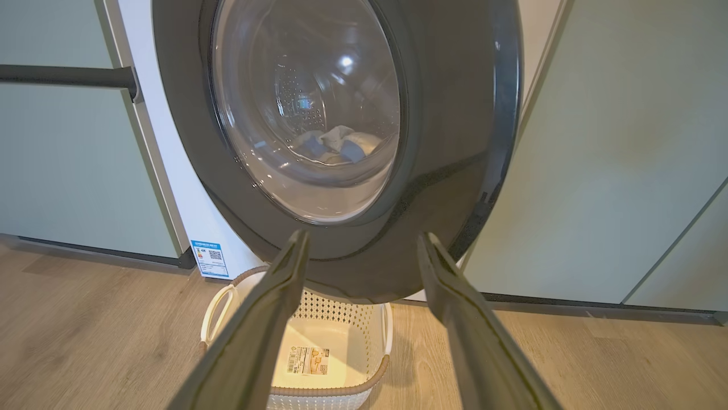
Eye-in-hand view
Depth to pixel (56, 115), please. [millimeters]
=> 464
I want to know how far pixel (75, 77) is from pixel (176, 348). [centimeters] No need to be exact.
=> 54
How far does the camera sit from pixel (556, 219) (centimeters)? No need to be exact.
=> 52
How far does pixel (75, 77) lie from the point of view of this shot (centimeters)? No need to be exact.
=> 43
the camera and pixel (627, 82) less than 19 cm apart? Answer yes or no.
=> No.
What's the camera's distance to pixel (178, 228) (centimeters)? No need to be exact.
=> 60
